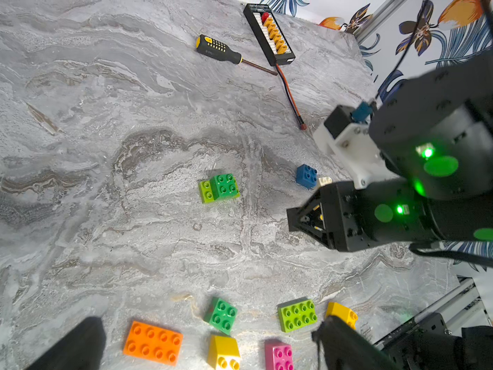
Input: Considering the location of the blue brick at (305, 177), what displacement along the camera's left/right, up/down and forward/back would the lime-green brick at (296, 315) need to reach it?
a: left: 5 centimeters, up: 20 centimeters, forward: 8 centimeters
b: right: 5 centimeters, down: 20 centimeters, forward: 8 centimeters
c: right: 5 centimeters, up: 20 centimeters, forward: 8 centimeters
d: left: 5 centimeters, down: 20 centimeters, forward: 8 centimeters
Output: c
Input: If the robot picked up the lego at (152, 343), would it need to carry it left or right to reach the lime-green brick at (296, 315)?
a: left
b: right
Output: b
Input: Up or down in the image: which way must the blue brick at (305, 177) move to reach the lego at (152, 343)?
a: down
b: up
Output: a
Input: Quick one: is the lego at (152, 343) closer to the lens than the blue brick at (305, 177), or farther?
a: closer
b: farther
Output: a
